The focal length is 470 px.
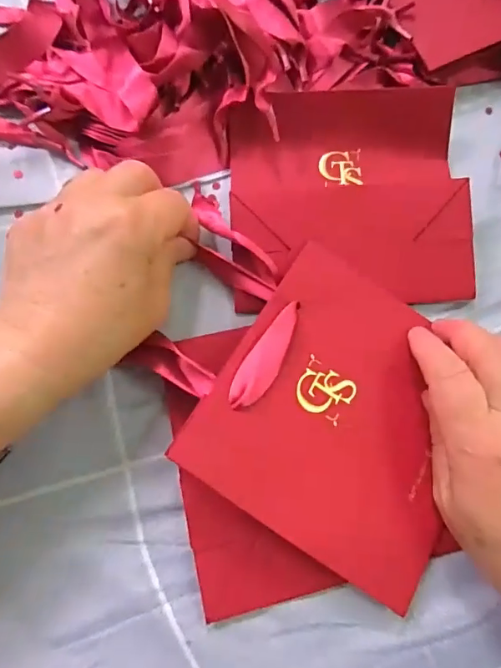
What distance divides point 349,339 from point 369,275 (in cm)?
4.0

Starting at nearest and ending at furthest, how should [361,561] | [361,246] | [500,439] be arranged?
1. [500,439]
2. [361,561]
3. [361,246]

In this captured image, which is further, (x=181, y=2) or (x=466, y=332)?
(x=181, y=2)

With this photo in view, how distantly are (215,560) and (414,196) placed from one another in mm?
227

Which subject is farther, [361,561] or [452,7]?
[452,7]

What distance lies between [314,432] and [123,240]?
0.13 metres

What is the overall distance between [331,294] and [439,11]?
0.21m

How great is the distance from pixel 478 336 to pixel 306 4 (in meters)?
0.26

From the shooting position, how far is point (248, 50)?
279mm

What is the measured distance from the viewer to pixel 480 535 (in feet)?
0.69

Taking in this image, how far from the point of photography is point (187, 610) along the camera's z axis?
0.24 metres

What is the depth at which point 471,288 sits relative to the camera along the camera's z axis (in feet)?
0.86

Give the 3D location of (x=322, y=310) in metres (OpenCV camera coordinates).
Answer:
(0.041, -0.014, 0.261)

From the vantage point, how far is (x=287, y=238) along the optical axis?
0.879 feet

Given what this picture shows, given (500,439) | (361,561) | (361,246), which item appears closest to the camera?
(500,439)

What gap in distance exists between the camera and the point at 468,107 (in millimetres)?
300

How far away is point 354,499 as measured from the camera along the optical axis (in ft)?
0.79

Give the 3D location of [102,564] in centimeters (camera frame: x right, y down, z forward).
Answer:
(-7.4, 11.5, 25.2)

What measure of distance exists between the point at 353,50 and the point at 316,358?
0.678ft

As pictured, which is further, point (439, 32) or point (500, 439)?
point (439, 32)

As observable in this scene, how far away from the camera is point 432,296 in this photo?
26.5cm

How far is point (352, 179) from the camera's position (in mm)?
284

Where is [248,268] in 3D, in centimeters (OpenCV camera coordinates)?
(-0.1, -3.9, 27.1)
